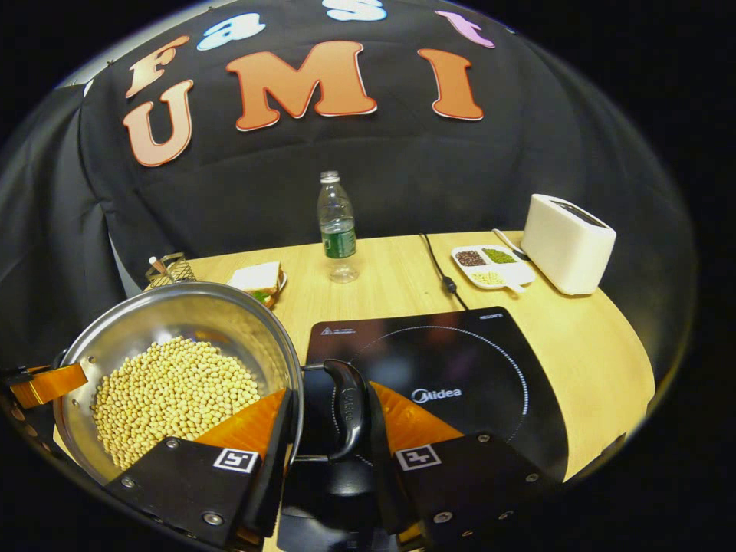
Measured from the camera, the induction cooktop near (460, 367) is 23.8 centimeters away.
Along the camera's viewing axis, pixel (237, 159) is 50.8 centimeters out.
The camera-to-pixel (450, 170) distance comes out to 59.8 centimeters.
